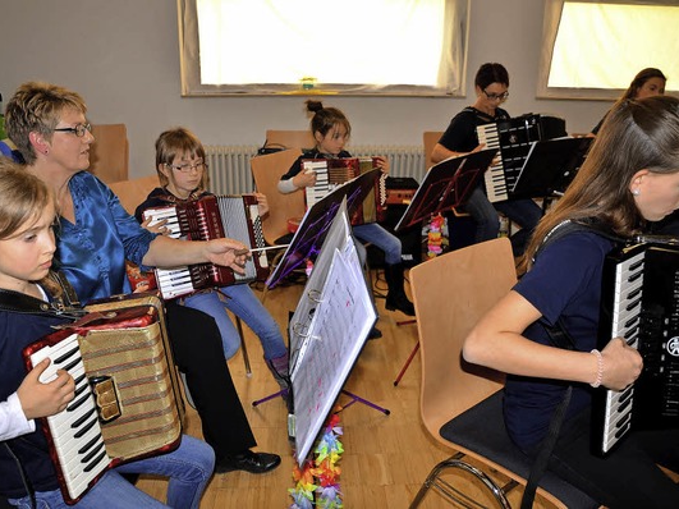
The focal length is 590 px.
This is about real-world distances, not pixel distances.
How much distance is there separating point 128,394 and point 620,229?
126 centimetres

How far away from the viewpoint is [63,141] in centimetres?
192

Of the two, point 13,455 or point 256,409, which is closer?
point 13,455

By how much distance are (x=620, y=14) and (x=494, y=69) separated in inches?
89.7

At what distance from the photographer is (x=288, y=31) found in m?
5.00

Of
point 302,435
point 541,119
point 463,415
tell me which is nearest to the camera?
point 302,435

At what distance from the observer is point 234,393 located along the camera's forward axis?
2.26 meters

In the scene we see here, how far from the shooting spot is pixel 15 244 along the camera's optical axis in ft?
4.37

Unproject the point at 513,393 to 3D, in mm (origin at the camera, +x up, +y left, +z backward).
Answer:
(-373, -466, -1592)

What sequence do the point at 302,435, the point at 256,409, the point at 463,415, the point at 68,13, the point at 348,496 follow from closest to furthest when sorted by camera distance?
the point at 302,435
the point at 463,415
the point at 348,496
the point at 256,409
the point at 68,13

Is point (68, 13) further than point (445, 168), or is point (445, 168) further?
point (68, 13)

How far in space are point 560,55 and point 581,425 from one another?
15.0ft

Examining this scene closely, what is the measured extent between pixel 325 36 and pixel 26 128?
359 cm

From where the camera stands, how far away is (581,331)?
1.46 meters

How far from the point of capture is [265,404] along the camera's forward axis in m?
2.83

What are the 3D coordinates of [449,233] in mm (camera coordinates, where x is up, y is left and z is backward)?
(158, -821, -4419)

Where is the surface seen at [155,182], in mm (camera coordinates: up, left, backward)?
(377, 960, -3035)

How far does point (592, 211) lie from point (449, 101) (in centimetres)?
417

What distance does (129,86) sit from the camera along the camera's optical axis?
5092 mm

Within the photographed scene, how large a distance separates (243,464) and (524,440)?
1214 mm

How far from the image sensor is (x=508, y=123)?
365 centimetres

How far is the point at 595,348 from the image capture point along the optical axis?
1463 mm
